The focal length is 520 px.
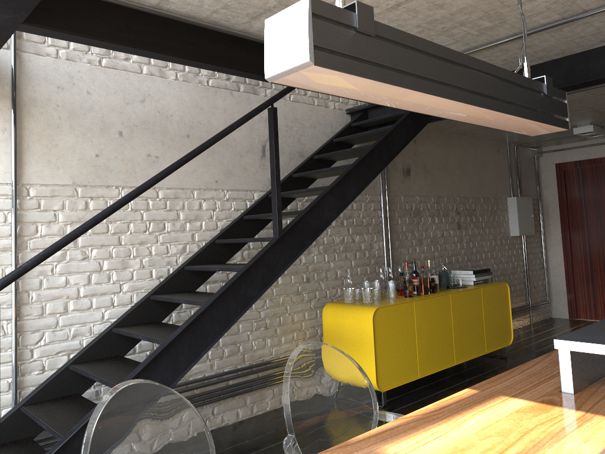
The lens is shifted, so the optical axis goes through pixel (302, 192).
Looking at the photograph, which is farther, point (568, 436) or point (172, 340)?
point (172, 340)

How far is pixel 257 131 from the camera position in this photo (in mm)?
4236

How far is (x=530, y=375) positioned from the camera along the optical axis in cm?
212

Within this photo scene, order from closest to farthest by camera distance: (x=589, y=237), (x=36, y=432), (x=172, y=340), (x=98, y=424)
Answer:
(x=98, y=424)
(x=172, y=340)
(x=36, y=432)
(x=589, y=237)

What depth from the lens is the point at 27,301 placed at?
300 cm

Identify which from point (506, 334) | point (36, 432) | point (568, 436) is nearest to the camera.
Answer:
point (568, 436)

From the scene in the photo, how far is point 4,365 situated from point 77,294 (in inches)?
20.7

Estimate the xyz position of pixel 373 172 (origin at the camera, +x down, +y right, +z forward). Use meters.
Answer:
(-0.14, 0.51, 3.75)

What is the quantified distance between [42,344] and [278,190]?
164 cm

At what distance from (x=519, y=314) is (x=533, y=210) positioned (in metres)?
1.54

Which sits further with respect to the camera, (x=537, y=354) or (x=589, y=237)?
(x=589, y=237)

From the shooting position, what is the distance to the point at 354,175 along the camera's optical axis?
3.61 metres

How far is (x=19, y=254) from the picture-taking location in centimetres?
300

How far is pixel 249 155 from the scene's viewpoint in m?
4.16

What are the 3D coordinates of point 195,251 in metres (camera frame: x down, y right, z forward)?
(0.42, -0.77, 3.76)

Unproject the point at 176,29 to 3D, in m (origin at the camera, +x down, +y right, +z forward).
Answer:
(-0.82, -0.64, 2.63)

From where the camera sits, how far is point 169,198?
3668mm

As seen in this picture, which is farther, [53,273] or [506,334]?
[506,334]

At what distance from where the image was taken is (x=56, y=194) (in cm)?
316

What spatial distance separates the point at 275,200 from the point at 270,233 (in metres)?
1.17

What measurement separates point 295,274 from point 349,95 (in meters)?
3.43

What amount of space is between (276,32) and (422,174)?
499 cm

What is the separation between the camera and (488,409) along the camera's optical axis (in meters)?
1.75
